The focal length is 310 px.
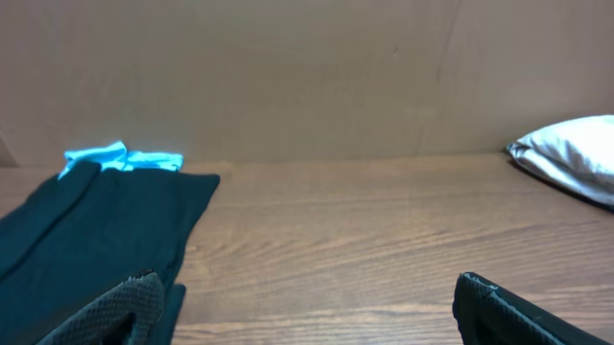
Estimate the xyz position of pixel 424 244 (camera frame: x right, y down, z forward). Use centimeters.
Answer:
(16.7, 10.3, 44.5)

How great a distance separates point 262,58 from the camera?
54.0cm

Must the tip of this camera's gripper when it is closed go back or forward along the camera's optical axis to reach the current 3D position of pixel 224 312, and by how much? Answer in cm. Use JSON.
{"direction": "forward", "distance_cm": 24.5}

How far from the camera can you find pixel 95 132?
57.9cm

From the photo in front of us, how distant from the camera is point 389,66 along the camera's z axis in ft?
1.892

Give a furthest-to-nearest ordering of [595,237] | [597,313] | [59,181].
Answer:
[59,181] > [595,237] > [597,313]

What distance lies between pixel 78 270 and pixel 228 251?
0.173 meters

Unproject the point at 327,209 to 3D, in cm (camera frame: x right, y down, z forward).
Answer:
(3.2, 5.9, 51.2)

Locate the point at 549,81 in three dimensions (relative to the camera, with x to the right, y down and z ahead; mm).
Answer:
(503, -191, 643)

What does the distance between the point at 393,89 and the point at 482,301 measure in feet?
1.876

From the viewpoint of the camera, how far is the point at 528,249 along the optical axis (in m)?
0.442

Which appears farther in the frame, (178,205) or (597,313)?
(178,205)

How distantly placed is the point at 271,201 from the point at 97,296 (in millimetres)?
457

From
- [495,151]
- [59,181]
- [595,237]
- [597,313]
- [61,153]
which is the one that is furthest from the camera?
[495,151]

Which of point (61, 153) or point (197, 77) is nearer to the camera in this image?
point (197, 77)

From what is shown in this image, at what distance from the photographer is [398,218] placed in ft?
1.633

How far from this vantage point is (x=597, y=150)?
1.761 feet

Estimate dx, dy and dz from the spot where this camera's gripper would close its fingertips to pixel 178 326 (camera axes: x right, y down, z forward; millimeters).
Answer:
(-135, 127, 229)

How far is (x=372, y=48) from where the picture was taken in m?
0.554

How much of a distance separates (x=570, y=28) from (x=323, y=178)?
1.795 ft

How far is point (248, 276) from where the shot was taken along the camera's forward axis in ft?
1.268

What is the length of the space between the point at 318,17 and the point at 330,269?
39.8 centimetres

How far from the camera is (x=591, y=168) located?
1.724 ft

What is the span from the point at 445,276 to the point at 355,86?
365 millimetres

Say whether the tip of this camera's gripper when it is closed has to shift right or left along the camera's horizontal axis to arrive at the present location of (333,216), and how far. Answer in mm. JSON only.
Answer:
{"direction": "right", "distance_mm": 41}

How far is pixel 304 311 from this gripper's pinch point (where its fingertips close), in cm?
27.7

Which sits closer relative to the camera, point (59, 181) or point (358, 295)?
point (358, 295)
